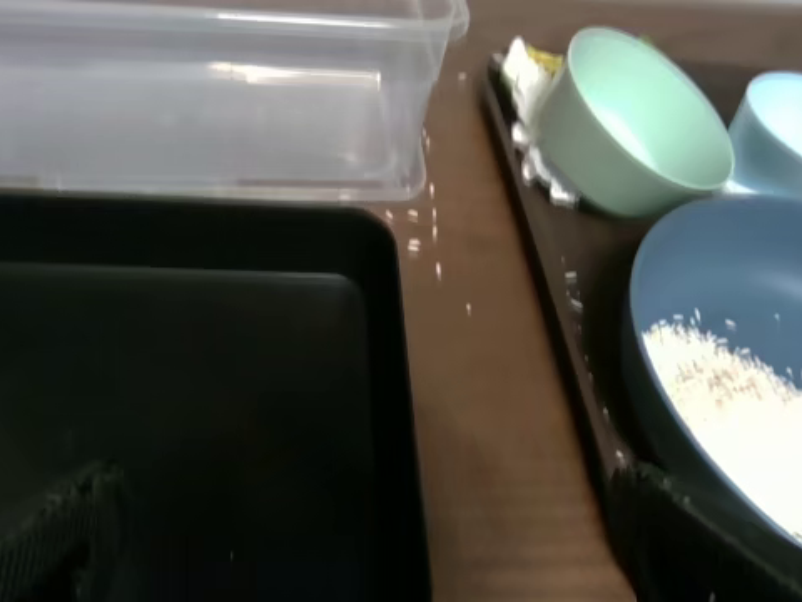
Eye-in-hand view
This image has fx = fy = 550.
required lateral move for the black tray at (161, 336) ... left
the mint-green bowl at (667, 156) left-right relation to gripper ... right
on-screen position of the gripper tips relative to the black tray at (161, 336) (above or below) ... below
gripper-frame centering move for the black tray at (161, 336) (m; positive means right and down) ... (-0.092, 0.048)
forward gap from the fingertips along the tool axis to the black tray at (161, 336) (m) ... 0.140
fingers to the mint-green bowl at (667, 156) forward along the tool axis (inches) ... 11.1
